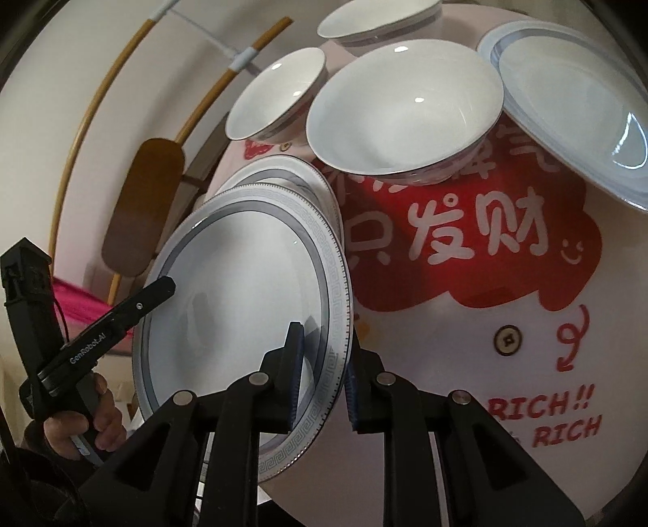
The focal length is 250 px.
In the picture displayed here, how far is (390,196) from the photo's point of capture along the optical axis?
0.16 meters

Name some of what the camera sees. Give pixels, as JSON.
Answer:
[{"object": "table", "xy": [527, 352]}]

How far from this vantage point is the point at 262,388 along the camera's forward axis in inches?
2.77

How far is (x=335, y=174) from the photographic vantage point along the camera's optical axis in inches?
7.57

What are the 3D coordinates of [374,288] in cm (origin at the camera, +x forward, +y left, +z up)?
(15.5, -3.5, -1.4)

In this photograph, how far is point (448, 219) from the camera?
0.445ft

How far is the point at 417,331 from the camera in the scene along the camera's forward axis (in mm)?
134

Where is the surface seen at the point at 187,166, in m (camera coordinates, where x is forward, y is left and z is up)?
(1.190, 0.751, 0.568)

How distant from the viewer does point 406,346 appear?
0.444ft

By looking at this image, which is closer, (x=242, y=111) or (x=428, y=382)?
(x=428, y=382)

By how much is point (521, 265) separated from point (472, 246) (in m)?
0.03

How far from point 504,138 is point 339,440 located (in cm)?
23.7

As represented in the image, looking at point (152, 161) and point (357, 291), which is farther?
point (152, 161)

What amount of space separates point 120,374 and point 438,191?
3331 mm

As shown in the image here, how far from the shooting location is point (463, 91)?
100mm

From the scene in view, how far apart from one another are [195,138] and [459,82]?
1.39 m

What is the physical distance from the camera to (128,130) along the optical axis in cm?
82.6

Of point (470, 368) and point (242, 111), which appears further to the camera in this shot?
point (242, 111)
